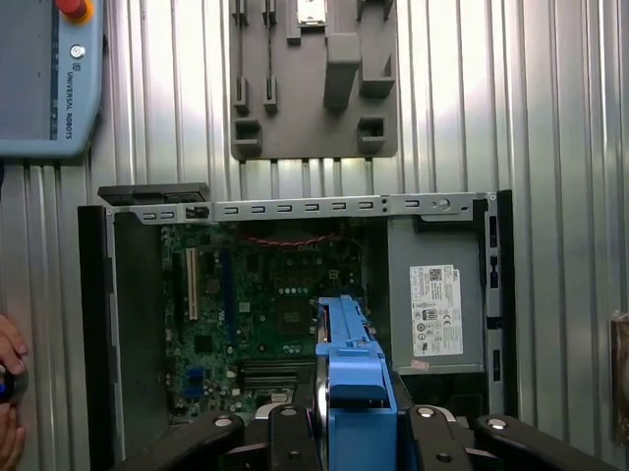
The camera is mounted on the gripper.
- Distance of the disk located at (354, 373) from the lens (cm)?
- about 12.5 cm
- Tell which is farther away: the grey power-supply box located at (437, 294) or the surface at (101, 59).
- the surface at (101, 59)
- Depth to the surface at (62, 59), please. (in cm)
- about 45.8 cm
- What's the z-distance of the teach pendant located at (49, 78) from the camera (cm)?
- about 45.9 cm
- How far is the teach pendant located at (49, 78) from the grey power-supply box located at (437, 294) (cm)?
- about 50.2 cm
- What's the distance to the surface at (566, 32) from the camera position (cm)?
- about 48.9 cm
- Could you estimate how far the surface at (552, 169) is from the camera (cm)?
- about 49.1 cm
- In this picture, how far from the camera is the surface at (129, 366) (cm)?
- about 35.0 cm
